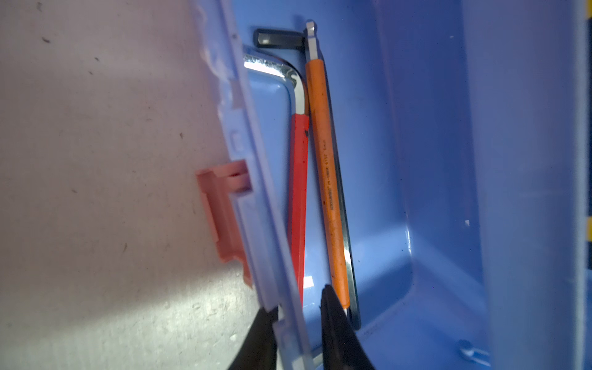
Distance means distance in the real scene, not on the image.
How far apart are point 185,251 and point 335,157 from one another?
0.100 meters

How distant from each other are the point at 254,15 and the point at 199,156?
7.8 centimetres

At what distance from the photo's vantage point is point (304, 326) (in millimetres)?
79

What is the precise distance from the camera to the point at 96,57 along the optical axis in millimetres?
90

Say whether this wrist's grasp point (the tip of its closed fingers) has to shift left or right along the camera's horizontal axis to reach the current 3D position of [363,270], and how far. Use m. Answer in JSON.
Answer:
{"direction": "right", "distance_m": 0.051}

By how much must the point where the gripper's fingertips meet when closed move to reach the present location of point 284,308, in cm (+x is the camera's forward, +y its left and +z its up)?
(-1.6, 0.4, 0.6)

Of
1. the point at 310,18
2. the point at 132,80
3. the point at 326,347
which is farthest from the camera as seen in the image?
the point at 310,18

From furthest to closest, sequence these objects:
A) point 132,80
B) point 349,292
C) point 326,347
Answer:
point 349,292 → point 132,80 → point 326,347

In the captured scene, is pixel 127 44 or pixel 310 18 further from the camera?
pixel 310 18

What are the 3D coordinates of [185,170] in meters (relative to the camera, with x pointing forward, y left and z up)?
(0.107, 0.058, 0.006)

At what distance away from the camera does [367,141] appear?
0.148 metres

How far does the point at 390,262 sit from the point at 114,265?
0.178 metres

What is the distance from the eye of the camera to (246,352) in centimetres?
6.0

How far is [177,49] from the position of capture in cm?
10.3

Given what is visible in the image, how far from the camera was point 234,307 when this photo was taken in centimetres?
12.2

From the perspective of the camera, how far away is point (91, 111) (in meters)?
0.090

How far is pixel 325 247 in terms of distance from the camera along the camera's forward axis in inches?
5.70

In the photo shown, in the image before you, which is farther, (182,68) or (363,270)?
(363,270)

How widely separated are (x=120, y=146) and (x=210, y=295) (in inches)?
3.31

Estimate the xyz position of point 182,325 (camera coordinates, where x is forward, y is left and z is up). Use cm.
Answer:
(11.0, 6.2, -7.2)

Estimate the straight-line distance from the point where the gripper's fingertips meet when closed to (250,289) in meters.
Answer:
0.044

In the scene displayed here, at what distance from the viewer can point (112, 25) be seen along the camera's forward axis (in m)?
0.092

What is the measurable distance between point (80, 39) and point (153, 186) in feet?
0.208

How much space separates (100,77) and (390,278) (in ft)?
0.707

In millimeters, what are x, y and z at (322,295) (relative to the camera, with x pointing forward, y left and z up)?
(89, -11, -46)

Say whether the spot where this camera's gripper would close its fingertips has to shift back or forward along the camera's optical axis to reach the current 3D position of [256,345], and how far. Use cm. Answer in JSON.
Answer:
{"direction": "back", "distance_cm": 3.1}

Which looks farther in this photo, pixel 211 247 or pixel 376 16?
pixel 376 16
